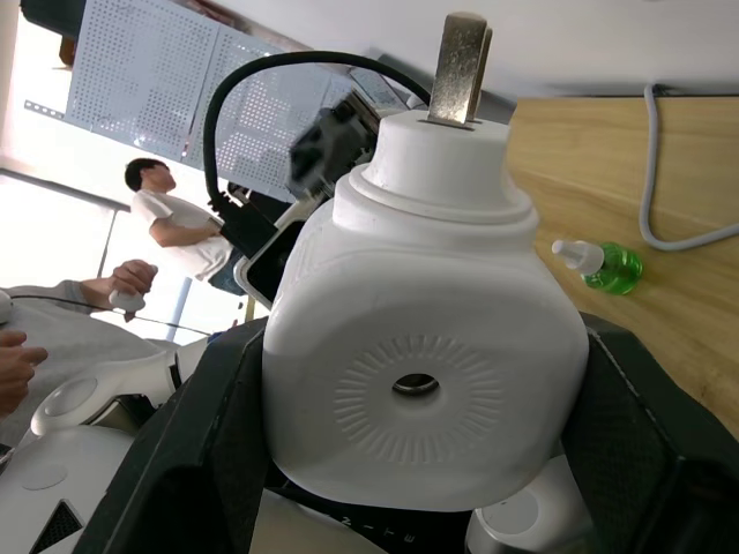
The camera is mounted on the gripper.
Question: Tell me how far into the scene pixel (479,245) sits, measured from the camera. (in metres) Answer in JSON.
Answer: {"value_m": 0.072}

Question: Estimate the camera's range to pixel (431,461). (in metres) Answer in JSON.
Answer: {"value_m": 0.086}

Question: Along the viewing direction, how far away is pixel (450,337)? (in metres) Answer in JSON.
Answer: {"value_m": 0.073}

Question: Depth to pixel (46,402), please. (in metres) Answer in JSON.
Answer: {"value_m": 0.336}

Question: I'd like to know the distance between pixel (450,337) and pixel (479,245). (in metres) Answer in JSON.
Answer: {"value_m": 0.016}

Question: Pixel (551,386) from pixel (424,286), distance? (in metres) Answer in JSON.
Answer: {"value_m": 0.030}

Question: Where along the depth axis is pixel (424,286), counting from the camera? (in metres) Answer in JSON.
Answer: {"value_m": 0.068}

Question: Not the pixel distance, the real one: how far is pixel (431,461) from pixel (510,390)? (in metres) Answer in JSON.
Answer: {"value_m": 0.022}

